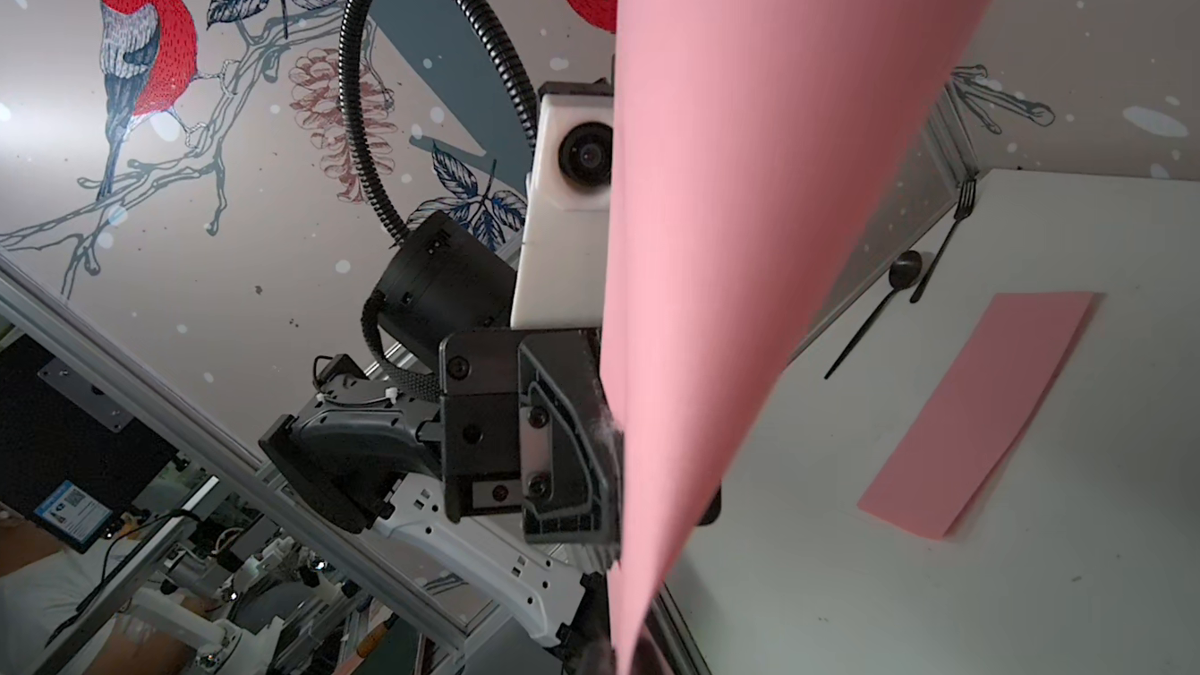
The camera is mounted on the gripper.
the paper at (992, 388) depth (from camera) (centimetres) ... 62.1
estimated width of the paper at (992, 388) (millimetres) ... 94
